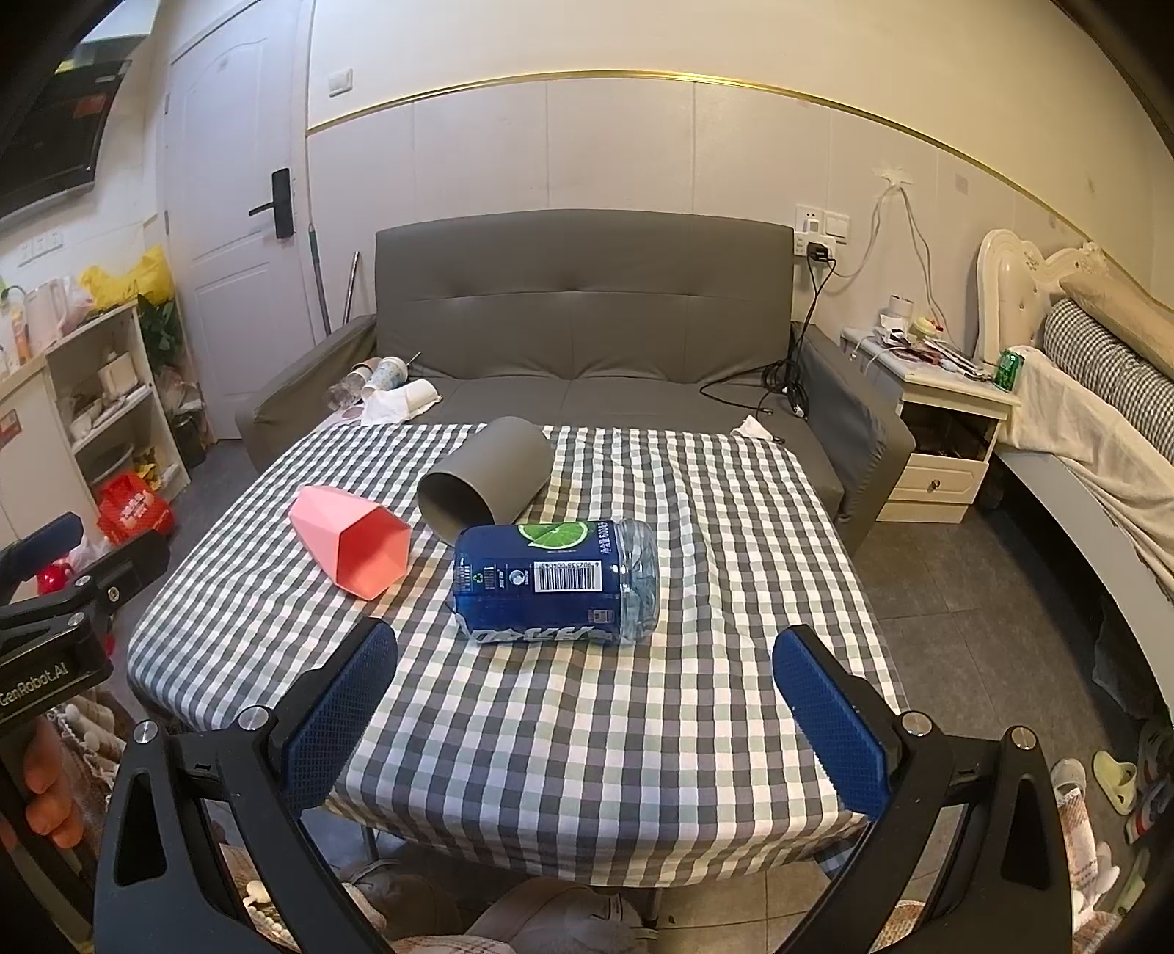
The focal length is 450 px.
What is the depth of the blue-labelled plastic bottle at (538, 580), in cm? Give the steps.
Physical span: about 10.6 cm
Edges: (453, 580), (658, 580)
Span in pixels = 658 - 453 = 205 px
Distance from the camera = focal length * physical span / span in pixels = 450 * 10.6 / 205 = 23.3 cm
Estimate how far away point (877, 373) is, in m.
0.97
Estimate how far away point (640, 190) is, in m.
1.00
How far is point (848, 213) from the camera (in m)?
0.94
